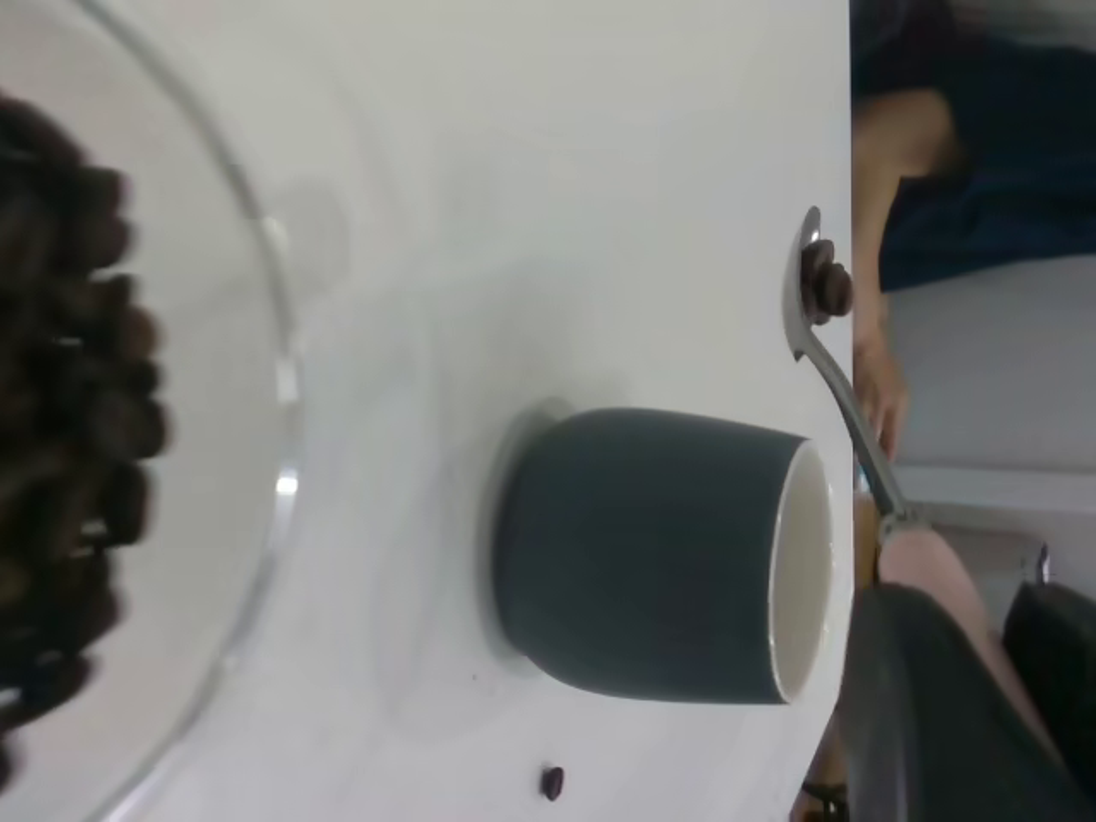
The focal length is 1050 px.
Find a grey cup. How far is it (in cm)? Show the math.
Location: (651, 557)
Opposite edges: (643, 699), (679, 414)
Apparent span = sqrt((679 - 643)**2 + (699 - 414)**2) = 287 px
Actual span ~ 8.9 cm
Depth = focal length * actual span / apparent span = 1050 * 8.9 / 287 = 32.6 cm
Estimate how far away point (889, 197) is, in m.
1.129
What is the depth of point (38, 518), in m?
0.111
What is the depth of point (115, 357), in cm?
11.9
